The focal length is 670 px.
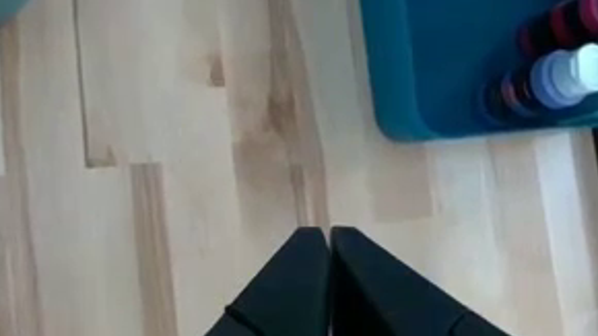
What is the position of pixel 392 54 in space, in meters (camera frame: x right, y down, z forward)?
(0.056, -0.068, 0.403)

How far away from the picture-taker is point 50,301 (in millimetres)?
370

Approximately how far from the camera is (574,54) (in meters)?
0.382

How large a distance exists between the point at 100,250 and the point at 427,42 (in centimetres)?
25.7

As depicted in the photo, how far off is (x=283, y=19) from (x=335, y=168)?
4.00 inches

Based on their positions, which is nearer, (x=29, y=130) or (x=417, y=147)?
(x=29, y=130)

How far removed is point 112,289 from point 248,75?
0.503ft

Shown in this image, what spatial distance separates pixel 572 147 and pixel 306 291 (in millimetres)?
458

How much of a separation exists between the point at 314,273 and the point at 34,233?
32.2cm

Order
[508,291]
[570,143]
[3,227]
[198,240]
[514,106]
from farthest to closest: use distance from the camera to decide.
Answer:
1. [570,143]
2. [508,291]
3. [514,106]
4. [198,240]
5. [3,227]

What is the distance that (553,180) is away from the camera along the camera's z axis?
48.4cm

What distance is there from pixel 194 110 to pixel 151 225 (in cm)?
7.4

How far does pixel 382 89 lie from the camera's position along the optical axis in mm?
428

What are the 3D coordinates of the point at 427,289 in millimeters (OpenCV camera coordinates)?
(15, 15, 82)

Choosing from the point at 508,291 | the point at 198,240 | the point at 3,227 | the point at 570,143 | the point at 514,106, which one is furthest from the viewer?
the point at 570,143

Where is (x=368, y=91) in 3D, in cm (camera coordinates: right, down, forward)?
(4.5, -5.1, 44.6)

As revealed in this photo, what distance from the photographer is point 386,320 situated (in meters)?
0.073

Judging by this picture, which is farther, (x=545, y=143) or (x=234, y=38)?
(x=545, y=143)

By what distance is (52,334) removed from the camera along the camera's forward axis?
36.8 cm

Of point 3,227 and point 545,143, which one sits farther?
point 545,143

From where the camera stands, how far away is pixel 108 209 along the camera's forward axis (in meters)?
0.385

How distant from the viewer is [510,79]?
0.432 metres

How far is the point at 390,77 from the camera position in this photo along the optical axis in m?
0.410
